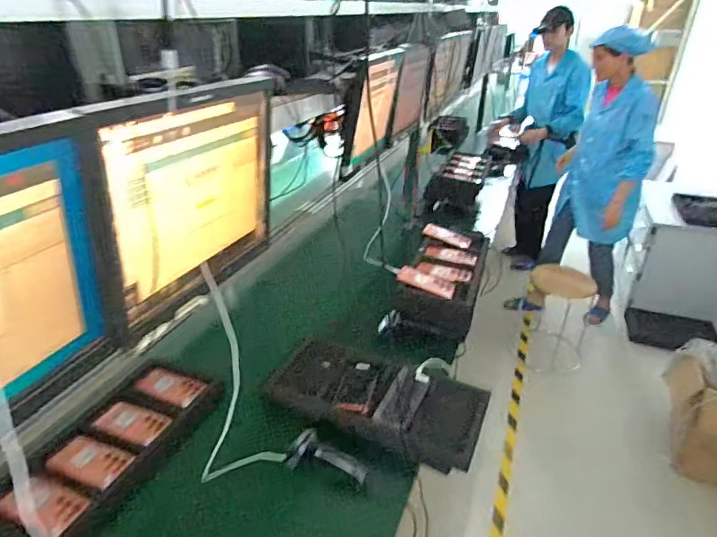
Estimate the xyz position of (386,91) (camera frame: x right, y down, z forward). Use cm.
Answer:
(7.8, -49.7, 136.1)

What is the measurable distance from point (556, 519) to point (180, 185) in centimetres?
172.0

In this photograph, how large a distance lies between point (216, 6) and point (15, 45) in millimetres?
236

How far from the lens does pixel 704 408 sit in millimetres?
1590

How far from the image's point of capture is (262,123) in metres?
0.810

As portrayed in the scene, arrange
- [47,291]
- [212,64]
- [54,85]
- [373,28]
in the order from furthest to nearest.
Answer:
1. [373,28]
2. [212,64]
3. [54,85]
4. [47,291]

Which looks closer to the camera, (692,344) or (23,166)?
(23,166)

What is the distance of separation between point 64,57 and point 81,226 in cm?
24.5

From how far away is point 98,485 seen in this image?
0.948m

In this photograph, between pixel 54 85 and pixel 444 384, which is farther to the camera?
pixel 444 384

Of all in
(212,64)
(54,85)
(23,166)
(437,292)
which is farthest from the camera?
(437,292)

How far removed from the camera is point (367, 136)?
1.368 metres

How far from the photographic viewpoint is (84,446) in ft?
3.235

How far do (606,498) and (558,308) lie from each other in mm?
994

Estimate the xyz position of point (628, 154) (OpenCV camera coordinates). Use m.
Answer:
(1.177, -0.498, 2.115)

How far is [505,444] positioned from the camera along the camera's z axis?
192.4 centimetres

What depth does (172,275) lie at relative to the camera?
0.700 metres

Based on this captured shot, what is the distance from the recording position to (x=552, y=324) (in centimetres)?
248.5

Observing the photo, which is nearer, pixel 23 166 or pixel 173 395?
pixel 23 166

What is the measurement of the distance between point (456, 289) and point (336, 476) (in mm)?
672

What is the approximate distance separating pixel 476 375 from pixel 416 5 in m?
1.492

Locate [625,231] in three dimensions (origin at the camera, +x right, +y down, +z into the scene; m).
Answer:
(1.355, -0.189, 2.470)

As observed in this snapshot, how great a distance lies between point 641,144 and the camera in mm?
2067
